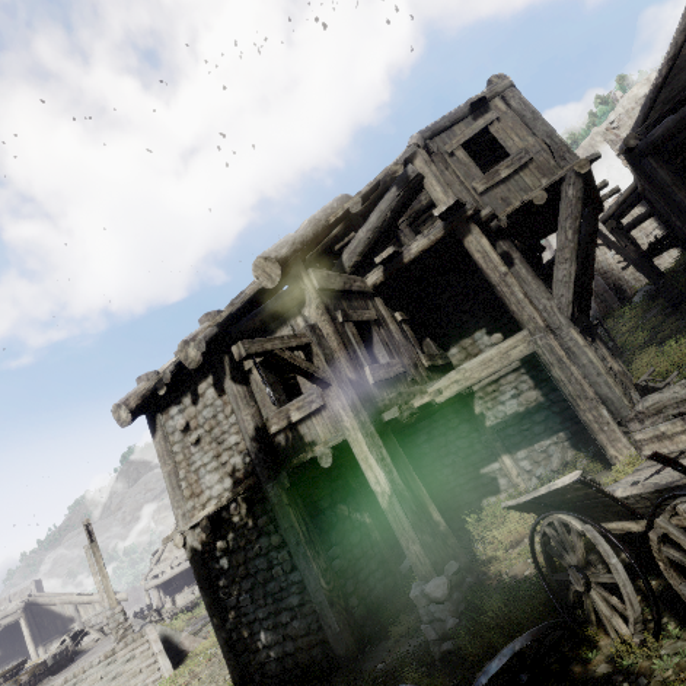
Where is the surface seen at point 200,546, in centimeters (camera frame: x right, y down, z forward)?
(-289, 409, 939)

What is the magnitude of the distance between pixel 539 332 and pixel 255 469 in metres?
5.68

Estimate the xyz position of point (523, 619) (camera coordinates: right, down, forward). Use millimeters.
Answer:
(1833, 2822, 4919)

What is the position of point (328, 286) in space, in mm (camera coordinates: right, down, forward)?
(-289, -1067, 8649)

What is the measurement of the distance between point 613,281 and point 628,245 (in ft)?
46.3

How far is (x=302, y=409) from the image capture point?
26.6ft

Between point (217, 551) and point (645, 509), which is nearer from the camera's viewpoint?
point (645, 509)

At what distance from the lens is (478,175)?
36.7 feet

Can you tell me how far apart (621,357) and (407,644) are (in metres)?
18.1

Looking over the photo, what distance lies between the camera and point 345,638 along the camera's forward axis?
296 inches

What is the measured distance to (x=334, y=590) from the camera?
7.79 meters

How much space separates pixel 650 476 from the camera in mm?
4795

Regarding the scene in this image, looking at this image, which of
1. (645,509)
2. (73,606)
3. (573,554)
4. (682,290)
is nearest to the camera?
(645,509)

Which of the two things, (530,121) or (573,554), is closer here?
(573,554)

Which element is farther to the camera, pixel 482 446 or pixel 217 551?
pixel 482 446

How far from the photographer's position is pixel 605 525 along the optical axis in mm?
4270

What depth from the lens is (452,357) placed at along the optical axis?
1160cm

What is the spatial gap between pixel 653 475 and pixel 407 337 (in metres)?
5.93

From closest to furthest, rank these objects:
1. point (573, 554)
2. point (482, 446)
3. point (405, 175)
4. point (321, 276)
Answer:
point (573, 554) → point (321, 276) → point (405, 175) → point (482, 446)

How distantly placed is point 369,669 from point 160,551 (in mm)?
39086

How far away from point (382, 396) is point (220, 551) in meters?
4.41

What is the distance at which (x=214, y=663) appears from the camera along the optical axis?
1478 cm

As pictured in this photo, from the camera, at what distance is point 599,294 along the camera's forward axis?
35.2 metres
